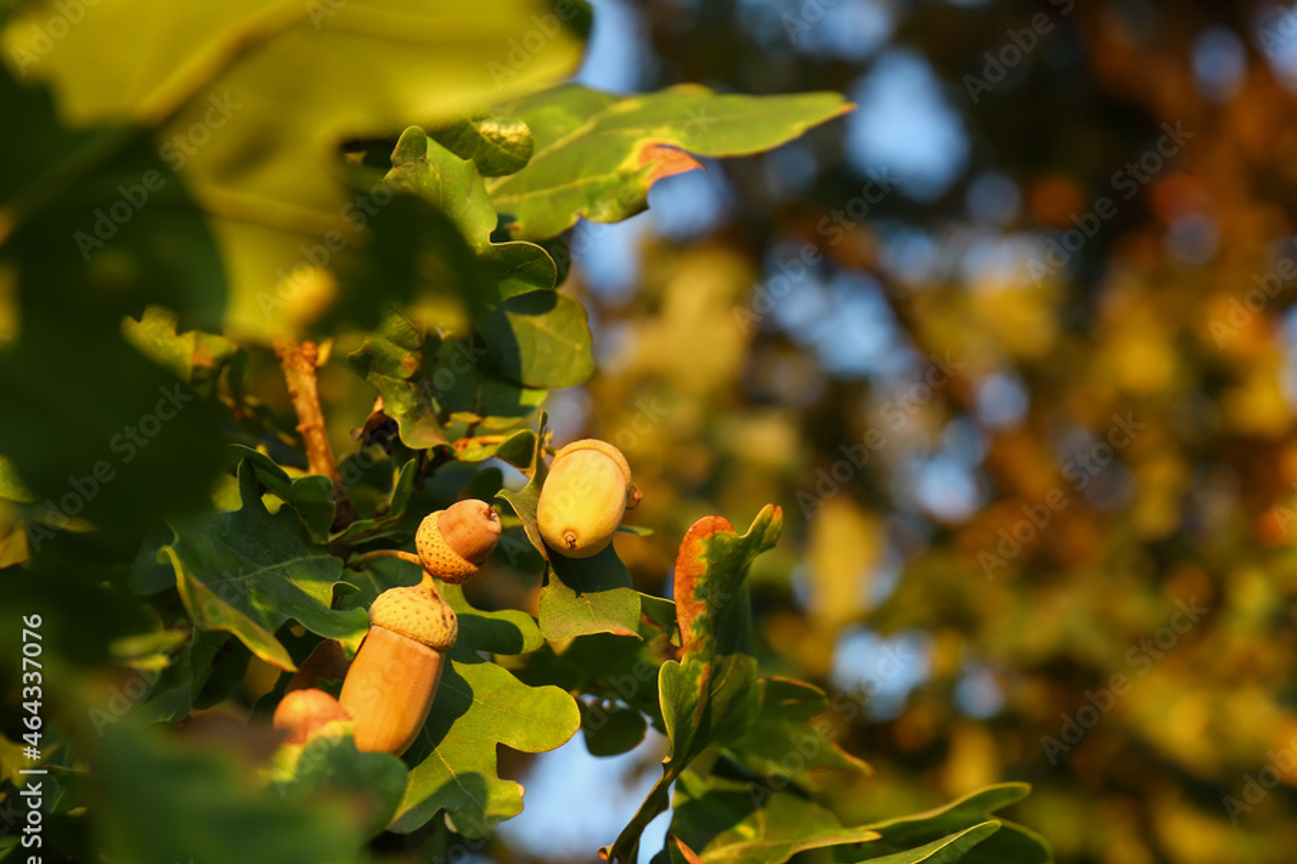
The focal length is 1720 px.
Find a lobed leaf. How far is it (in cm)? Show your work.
Pixel: (635, 148)
Endpoints: (489, 188), (839, 96)
Size in the image = √((839 − 489)² + (188 − 96)²) = 362 px
Physical size ≈ 7.2 cm
Distance = focal length × physical size / size in the image = 1720 × 7.2 / 362 = 34.2 cm
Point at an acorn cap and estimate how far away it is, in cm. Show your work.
Pixel: (416, 616)
Endpoints: (374, 599), (456, 631)
Size in the image = √((456 − 374)² + (631 − 599)²) = 88 px
Physical size ≈ 1.4 cm
Distance = focal length × physical size / size in the image = 1720 × 1.4 / 88 = 27.4 cm
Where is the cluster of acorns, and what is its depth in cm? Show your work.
Pixel: (432, 621)
Endpoints: (291, 741), (615, 449)
Size in the image = √((615 − 291)² + (741 − 449)²) = 436 px
Physical size ≈ 7.2 cm
Distance = focal length × physical size / size in the image = 1720 × 7.2 / 436 = 28.4 cm
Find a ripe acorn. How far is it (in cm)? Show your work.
Pixel: (399, 668)
Endpoints: (371, 751), (426, 582)
Size in the image = √((426 − 371)² + (751 − 582)²) = 178 px
Physical size ≈ 2.8 cm
Distance = focal length × physical size / size in the image = 1720 × 2.8 / 178 = 27.1 cm
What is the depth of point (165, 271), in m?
0.218
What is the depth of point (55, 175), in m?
0.214
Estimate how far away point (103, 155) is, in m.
0.216
